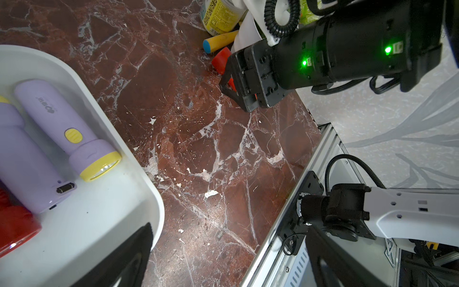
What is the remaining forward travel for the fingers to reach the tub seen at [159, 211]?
0.076 m in the pointing direction.
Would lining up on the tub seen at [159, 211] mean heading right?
no
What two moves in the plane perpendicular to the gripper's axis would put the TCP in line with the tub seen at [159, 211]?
The gripper should go 0.083 m left and 0.069 m down.
